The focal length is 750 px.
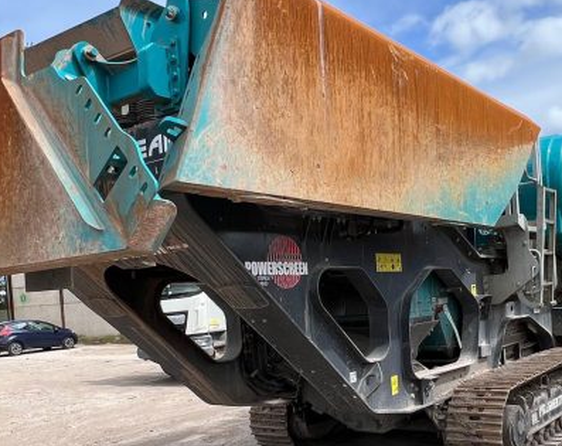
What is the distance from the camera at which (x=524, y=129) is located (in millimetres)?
5911

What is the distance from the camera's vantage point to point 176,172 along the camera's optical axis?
2933mm

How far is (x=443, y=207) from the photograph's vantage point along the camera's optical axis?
15.9ft

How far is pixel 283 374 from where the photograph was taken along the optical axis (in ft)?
17.4

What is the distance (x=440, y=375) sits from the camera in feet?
18.1

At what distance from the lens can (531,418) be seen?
5724 millimetres

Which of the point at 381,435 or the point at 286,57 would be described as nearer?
the point at 286,57

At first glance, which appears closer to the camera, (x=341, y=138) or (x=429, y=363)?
(x=341, y=138)

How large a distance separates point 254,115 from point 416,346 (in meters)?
2.78

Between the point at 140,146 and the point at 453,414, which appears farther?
the point at 453,414

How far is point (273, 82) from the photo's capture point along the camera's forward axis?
11.3ft

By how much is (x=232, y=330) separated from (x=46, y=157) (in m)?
2.19

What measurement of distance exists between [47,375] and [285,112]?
1410 centimetres

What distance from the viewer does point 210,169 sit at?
10.1 feet

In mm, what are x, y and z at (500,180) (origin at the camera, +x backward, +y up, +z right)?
(-5612, 314, 1626)

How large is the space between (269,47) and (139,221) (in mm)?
1072

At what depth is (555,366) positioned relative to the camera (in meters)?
6.22

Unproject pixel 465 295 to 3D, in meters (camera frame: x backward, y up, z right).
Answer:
(-6.03, -0.58, 1.47)

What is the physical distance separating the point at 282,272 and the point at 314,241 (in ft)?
1.38

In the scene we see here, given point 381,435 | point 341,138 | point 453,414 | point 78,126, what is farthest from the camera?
point 381,435

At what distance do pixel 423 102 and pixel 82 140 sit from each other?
7.34ft

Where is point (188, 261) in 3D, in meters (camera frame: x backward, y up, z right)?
(-3.83, -0.19, -0.47)

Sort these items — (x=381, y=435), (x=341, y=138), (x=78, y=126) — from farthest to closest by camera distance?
(x=381, y=435)
(x=341, y=138)
(x=78, y=126)
